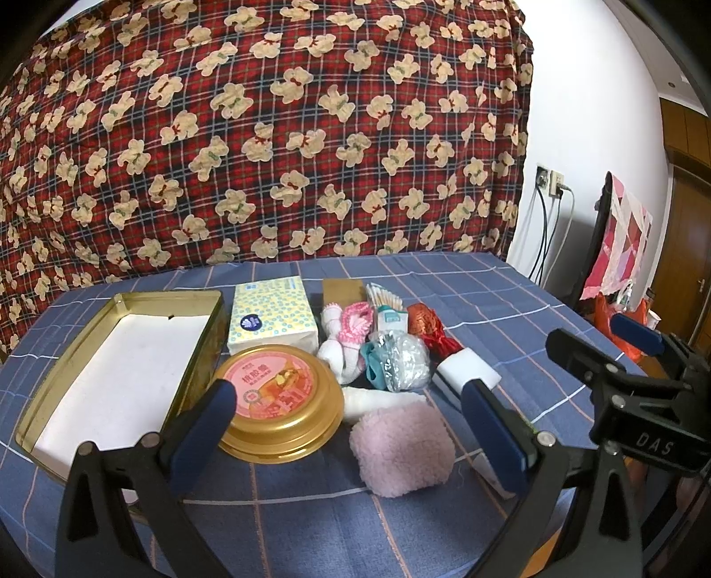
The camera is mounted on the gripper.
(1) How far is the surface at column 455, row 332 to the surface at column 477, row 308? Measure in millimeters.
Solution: approx 98mm
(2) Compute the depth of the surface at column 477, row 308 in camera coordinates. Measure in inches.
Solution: 16.7in from the camera.
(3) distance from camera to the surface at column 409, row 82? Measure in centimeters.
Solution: I'd say 42.0cm.
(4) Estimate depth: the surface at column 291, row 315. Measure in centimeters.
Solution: Depth: 28.2cm.
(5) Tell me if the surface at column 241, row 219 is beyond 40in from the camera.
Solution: no
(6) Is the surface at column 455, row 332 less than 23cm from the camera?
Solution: no
